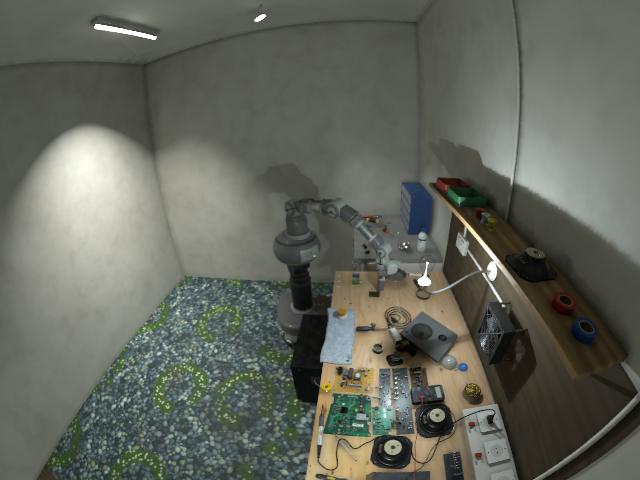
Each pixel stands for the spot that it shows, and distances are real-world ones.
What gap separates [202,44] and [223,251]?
2.14 metres

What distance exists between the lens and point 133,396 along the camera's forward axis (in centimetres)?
149.8

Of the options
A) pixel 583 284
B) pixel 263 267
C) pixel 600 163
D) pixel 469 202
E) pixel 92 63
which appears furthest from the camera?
pixel 263 267

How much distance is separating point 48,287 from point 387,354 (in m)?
2.22

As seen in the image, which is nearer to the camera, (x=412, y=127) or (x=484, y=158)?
(x=484, y=158)

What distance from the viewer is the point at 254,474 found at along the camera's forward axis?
1106 mm

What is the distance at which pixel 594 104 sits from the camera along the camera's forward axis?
33.4cm

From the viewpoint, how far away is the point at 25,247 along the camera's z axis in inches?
40.57

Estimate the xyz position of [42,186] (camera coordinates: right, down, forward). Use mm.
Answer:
(-1920, -370, 1153)

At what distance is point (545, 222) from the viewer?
60.5 cm

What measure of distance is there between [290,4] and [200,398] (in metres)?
2.80

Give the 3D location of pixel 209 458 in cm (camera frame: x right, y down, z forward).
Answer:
(-66.4, 131.3, 117.0)

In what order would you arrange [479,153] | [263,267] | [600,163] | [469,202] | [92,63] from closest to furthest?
[600,163] → [469,202] → [479,153] → [92,63] → [263,267]

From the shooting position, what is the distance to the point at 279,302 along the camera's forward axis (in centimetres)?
217.8

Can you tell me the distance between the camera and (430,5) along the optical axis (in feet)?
4.10

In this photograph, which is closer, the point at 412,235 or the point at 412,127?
the point at 412,235

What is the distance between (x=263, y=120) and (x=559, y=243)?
2.26 metres

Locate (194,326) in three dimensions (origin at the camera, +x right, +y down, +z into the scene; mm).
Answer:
(-1170, 806, 2267)

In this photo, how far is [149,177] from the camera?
2.38m

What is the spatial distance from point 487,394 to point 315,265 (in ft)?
6.92

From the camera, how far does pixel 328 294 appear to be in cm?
265.8

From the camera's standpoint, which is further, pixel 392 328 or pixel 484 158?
pixel 392 328

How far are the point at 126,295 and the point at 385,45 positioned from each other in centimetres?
315.3
